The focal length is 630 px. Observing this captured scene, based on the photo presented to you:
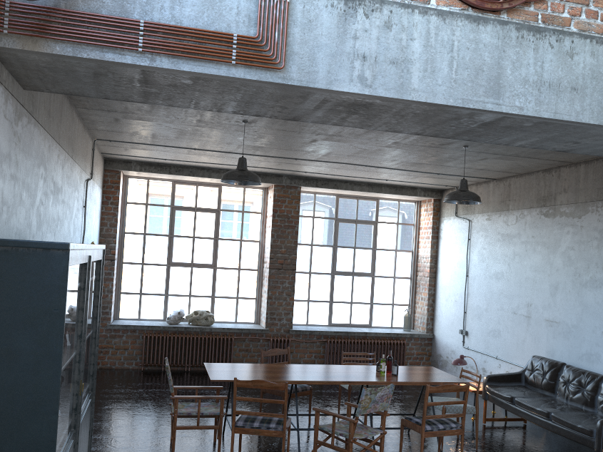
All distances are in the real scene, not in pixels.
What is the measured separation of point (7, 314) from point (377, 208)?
36.5 feet

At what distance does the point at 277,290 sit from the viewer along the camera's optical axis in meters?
12.6

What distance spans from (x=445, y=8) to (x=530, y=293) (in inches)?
255

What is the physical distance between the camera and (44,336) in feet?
10.9

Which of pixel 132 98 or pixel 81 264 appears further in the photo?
pixel 132 98

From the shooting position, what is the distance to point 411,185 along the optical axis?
13012 mm

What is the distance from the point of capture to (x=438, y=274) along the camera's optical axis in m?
13.2

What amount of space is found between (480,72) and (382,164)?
591cm

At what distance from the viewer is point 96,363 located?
559 centimetres

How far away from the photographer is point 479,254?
11.6m

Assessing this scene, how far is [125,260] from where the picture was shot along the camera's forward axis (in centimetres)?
1273

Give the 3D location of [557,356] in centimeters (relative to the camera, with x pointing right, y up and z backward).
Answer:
(375, -192, -910)

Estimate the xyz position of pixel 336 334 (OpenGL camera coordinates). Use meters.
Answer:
(0.71, -2.20, -12.74)

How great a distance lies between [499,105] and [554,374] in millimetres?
5388

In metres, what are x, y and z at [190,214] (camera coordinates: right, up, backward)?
(-2.26, 0.24, -13.05)

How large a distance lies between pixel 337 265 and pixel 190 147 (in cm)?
491

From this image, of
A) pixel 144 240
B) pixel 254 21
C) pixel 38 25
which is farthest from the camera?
pixel 144 240

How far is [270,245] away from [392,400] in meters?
3.97

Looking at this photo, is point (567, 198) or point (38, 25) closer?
point (38, 25)

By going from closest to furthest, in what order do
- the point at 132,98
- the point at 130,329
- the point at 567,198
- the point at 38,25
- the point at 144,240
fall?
1. the point at 38,25
2. the point at 132,98
3. the point at 567,198
4. the point at 130,329
5. the point at 144,240

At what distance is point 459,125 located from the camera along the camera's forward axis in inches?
199

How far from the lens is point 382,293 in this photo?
13.9 m

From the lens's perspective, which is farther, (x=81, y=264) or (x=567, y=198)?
(x=567, y=198)
